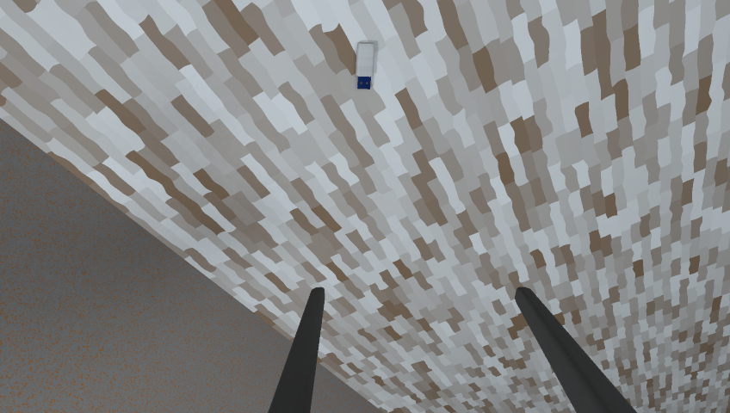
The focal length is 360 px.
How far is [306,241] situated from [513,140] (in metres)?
0.268

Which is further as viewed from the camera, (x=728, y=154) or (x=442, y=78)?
(x=728, y=154)

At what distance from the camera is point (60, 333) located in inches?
18.60

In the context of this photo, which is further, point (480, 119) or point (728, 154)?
point (728, 154)

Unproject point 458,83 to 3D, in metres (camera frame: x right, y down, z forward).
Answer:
(0.090, -0.118, 0.347)

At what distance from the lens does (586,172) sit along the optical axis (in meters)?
0.425

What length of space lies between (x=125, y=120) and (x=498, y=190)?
40.1 centimetres

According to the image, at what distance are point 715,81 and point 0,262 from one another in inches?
33.17

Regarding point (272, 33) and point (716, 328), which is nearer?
point (272, 33)

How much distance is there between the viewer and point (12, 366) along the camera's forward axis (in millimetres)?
415

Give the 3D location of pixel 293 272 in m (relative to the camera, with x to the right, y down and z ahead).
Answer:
(-0.095, 0.089, 0.483)

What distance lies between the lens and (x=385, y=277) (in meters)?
0.505

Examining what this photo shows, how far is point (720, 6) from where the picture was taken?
32.5 cm

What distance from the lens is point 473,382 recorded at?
0.716m

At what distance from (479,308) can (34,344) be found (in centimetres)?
60.3

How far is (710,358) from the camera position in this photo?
0.743m

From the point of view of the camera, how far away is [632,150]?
0.411 meters
